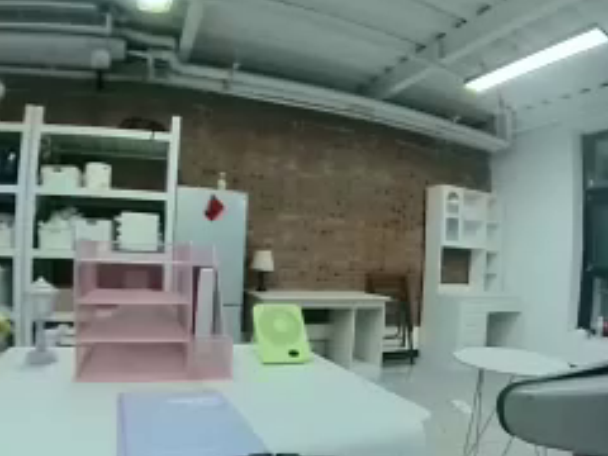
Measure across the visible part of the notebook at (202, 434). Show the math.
Actual size ≈ 19.4 cm
Endpoints: (117, 434), (257, 434)
Size in the image = 257 - 117 = 140 px
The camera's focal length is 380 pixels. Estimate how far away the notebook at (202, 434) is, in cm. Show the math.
Depth = focal length * actual size / size in the image = 380 * 19.4 / 140 = 52.7 cm
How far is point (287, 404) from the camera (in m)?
0.67
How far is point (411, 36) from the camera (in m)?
2.77
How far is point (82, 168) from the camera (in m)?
2.95
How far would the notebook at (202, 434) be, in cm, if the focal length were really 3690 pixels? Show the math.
Depth = focal length * actual size / size in the image = 3690 * 19.4 / 140 = 511.3 cm
